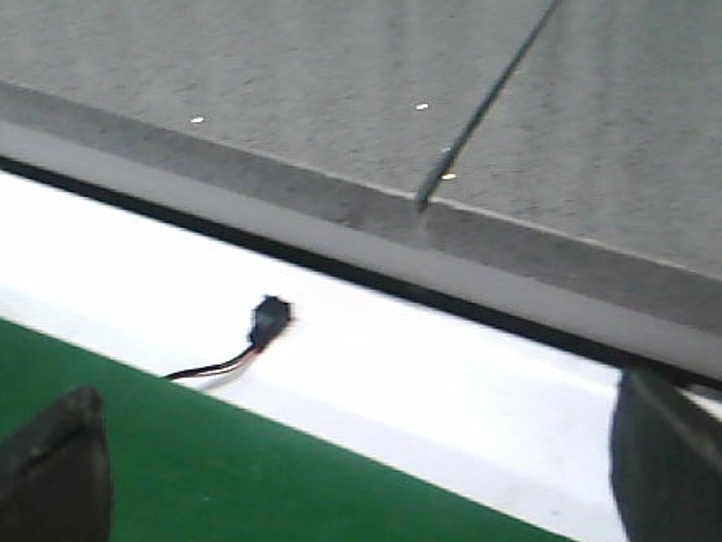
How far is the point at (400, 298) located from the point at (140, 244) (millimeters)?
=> 195
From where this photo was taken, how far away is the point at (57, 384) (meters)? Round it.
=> 0.40
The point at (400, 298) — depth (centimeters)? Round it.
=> 55
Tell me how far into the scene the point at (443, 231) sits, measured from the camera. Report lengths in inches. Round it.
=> 19
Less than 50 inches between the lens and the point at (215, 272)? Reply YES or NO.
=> YES
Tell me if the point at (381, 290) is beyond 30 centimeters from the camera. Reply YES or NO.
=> YES
